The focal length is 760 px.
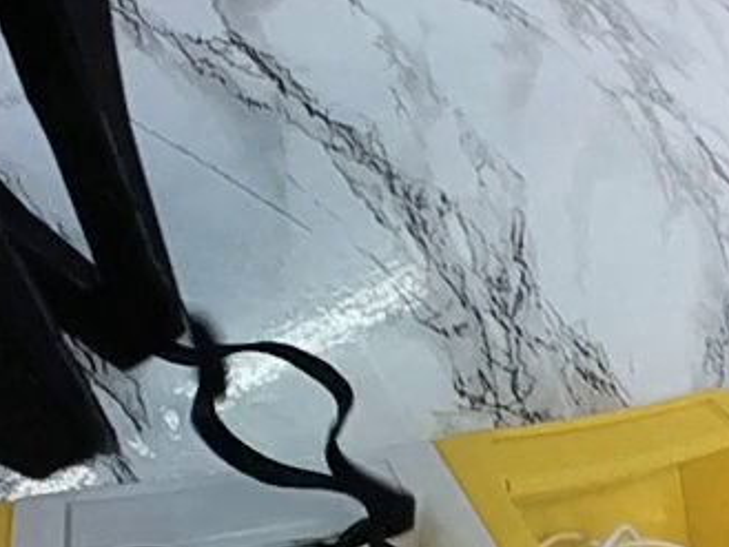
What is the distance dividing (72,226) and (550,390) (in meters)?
0.176

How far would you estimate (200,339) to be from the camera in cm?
24.1

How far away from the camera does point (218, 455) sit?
232 mm

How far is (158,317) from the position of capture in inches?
4.42

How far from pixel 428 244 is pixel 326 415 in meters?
0.071

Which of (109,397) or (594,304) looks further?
(594,304)

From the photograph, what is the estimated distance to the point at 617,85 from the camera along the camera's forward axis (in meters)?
0.316

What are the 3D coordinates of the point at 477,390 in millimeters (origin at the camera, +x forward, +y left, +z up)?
(260, -39, -40)

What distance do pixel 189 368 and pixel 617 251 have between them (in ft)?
0.555

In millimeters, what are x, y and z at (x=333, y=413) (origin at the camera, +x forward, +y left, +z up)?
(245, 10, -45)

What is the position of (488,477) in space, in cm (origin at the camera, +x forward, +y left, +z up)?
(20.5, -3.5, -5.6)

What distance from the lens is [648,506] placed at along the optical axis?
0.861ft

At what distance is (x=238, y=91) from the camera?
26.9cm

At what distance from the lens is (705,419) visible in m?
0.237

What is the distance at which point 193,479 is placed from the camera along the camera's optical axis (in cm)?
19.8

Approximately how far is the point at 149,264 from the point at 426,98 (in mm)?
200

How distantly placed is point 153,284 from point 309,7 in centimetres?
20.7

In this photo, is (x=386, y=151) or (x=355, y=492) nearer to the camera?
(x=355, y=492)

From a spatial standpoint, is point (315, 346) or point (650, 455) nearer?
point (650, 455)

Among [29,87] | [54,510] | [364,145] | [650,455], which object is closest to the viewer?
[29,87]

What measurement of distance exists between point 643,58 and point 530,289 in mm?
134

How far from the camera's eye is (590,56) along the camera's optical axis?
317mm

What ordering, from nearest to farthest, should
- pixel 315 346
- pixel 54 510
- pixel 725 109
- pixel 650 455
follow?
pixel 54 510
pixel 650 455
pixel 315 346
pixel 725 109
